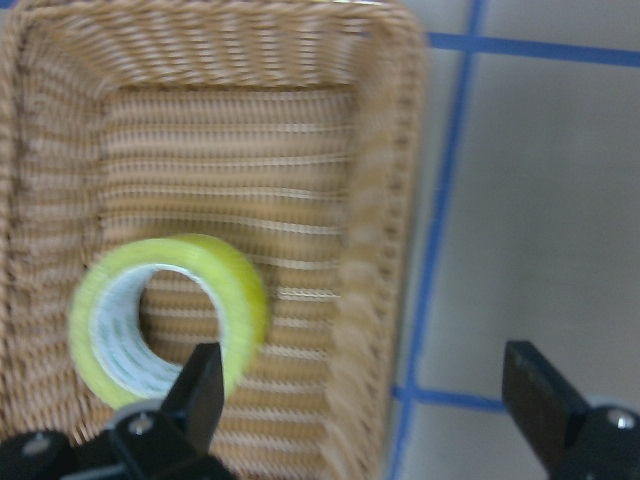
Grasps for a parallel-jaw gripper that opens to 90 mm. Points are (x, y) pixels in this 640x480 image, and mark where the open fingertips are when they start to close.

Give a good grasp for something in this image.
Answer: [[133, 227], [165, 284]]

